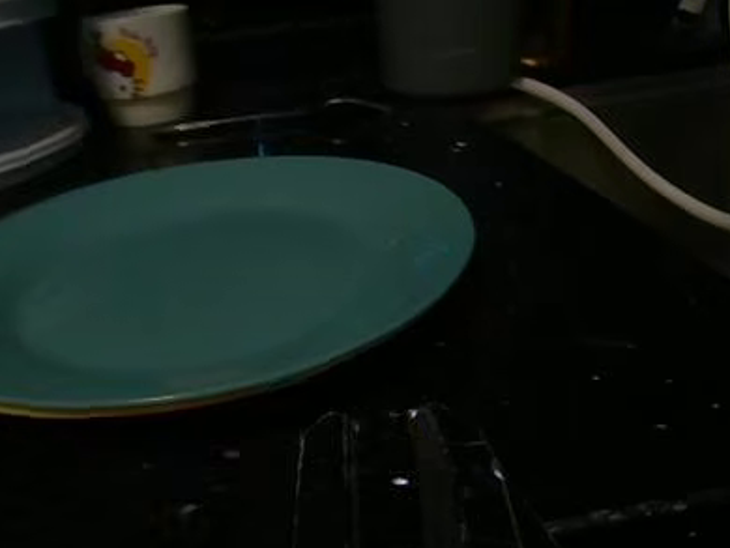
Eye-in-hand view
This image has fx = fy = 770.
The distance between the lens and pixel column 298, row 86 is 0.635 meters.
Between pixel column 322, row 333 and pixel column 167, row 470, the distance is 0.070 meters.
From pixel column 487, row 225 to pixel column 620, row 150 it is 0.291 meters.
